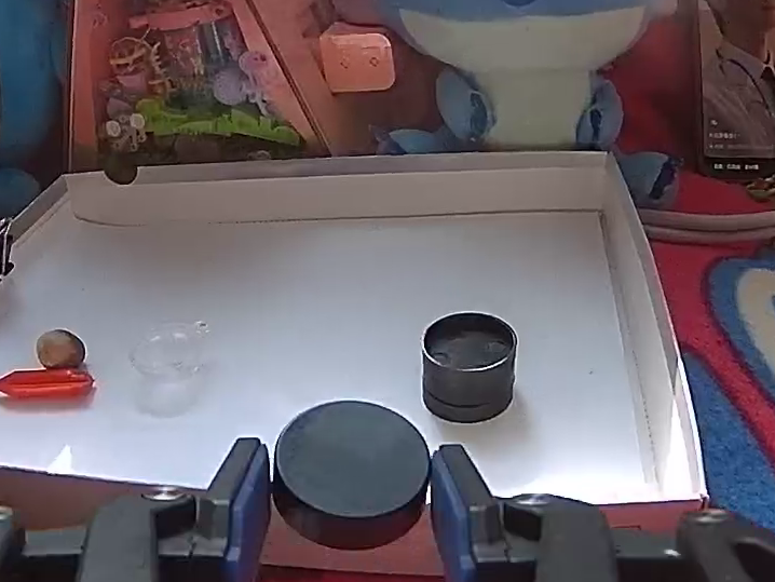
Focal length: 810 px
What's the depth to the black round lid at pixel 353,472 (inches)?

4.9 in.

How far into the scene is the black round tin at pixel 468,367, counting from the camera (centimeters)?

27.1 cm.

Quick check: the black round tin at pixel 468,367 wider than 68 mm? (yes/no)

No.

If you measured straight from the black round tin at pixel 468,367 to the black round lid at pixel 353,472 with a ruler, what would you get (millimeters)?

151 mm.

